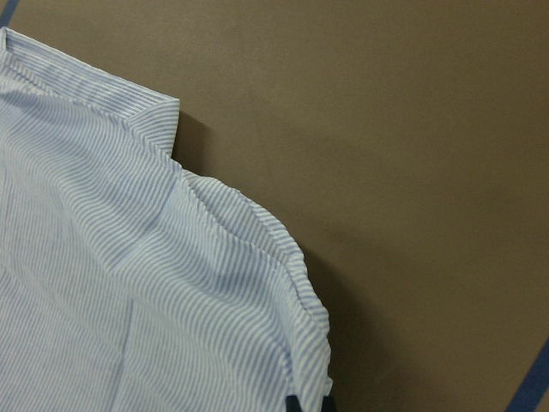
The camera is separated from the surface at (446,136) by 0.20 m.
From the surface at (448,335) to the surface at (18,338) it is 0.25 m.
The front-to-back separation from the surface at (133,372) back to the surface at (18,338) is 0.03 m.
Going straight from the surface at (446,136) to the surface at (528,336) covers 0.10 m.
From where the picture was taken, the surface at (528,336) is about 0.18 m away.
